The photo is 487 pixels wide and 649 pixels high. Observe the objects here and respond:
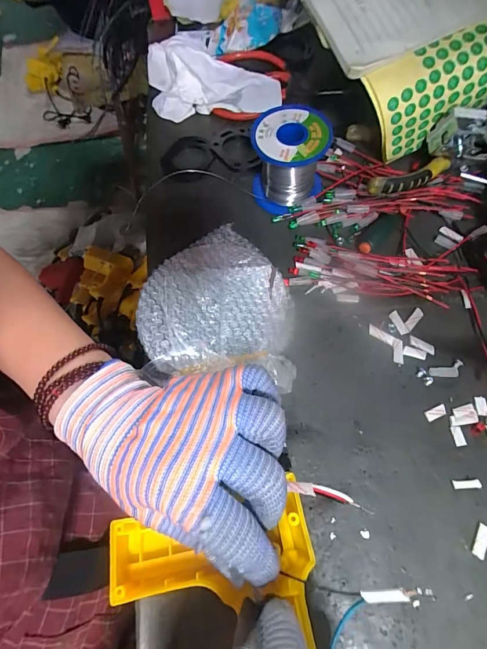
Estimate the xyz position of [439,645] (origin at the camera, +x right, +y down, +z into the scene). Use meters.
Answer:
(0.118, 0.194, 0.209)

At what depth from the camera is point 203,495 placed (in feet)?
0.511

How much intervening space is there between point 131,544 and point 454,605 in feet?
0.676

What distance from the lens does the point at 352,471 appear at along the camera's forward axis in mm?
242

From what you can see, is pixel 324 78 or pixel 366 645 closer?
pixel 366 645

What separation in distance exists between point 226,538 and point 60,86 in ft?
7.408

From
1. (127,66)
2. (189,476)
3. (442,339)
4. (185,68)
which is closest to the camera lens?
(189,476)

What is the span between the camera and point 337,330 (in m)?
0.281

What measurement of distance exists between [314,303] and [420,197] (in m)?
0.140

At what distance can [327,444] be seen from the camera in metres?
0.250

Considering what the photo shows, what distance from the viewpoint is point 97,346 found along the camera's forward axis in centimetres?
23.5

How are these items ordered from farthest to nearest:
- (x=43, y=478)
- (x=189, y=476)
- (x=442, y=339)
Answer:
1. (x=442, y=339)
2. (x=43, y=478)
3. (x=189, y=476)

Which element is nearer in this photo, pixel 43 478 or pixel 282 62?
pixel 43 478

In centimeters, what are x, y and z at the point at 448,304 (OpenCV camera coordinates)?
(17.0, -1.7, 28.7)

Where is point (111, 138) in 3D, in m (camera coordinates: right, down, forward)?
(-0.566, -0.800, 1.485)

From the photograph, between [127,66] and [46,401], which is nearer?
[46,401]

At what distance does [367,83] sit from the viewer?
29.1cm

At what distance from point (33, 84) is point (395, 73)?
6.563 ft

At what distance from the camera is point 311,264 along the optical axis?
0.995 ft

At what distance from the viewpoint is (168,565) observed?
0.711 feet

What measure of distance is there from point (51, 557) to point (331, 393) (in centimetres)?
21.8

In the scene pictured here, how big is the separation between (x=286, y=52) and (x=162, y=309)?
0.376 meters

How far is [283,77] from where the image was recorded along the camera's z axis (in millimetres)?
401
